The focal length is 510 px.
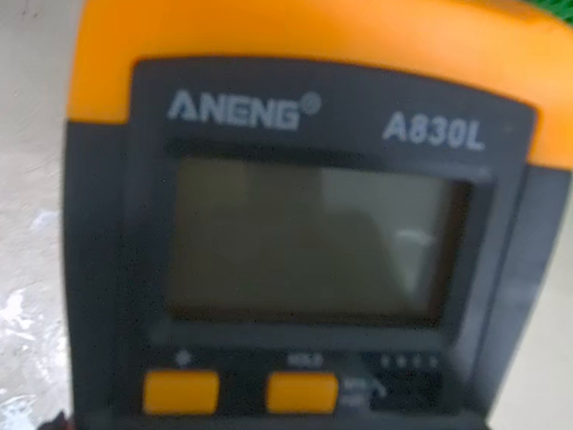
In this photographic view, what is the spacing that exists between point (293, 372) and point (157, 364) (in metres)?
0.018

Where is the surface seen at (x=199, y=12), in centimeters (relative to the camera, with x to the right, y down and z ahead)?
(-1.0, -2.1, 5.4)

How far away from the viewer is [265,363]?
70 mm

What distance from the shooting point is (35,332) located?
20.9 centimetres

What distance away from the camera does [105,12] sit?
5.4 centimetres

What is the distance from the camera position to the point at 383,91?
6.0cm

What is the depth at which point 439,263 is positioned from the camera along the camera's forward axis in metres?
0.071

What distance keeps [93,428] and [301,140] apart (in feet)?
0.146

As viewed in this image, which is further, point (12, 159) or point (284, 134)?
point (12, 159)

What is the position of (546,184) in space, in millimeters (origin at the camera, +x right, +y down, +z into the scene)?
(34, -4, 68)

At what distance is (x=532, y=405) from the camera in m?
0.302

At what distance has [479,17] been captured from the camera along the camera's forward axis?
60mm

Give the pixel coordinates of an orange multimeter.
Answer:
(312, 236)

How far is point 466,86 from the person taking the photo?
6.2 cm

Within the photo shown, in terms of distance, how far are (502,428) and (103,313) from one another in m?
0.290

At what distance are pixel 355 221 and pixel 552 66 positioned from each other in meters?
0.030

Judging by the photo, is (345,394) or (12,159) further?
(12,159)
